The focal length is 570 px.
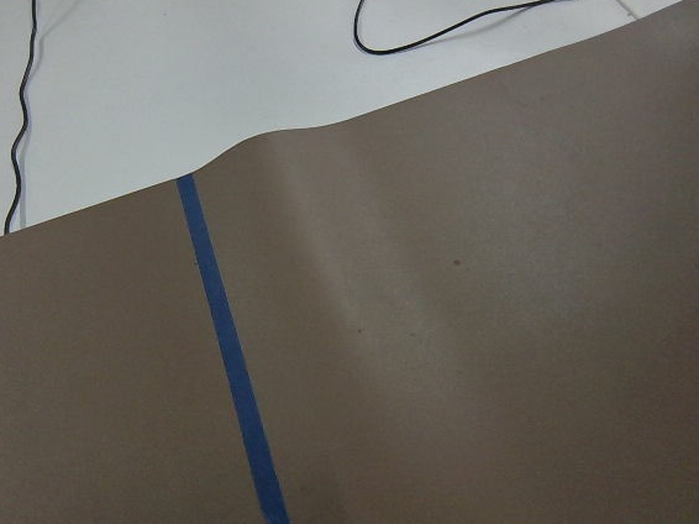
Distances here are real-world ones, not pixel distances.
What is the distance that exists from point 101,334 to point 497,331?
197 millimetres

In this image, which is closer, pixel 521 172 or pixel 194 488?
pixel 194 488

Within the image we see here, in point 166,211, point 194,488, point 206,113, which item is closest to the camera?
point 194,488

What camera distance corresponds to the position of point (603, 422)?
24.7 centimetres

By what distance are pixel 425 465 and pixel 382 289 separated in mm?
87

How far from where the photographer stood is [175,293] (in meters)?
0.300

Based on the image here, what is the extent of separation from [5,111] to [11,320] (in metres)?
0.333

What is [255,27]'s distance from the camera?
22.53 inches

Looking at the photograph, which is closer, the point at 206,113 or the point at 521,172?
the point at 521,172

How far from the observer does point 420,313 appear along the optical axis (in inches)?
11.06

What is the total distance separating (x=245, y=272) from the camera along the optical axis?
0.302 metres

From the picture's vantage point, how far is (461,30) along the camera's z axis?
545mm

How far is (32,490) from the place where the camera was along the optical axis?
0.255 m

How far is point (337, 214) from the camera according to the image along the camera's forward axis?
1.037 feet

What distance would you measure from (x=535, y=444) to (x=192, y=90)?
17.22 inches

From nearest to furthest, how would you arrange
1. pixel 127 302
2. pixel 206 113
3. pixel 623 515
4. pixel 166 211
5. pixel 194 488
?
1. pixel 623 515
2. pixel 194 488
3. pixel 127 302
4. pixel 166 211
5. pixel 206 113

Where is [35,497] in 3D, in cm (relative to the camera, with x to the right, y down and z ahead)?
(-14.0, 10.5, 25.3)

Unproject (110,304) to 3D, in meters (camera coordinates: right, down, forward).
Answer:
(-0.126, 0.022, 0.300)

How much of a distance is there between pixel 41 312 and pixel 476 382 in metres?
0.227

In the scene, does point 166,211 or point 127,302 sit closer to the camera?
point 127,302

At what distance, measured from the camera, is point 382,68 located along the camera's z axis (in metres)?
0.527

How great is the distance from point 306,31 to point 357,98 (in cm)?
10.7

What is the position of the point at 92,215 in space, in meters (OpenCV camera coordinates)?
(-0.150, -0.027, 0.332)
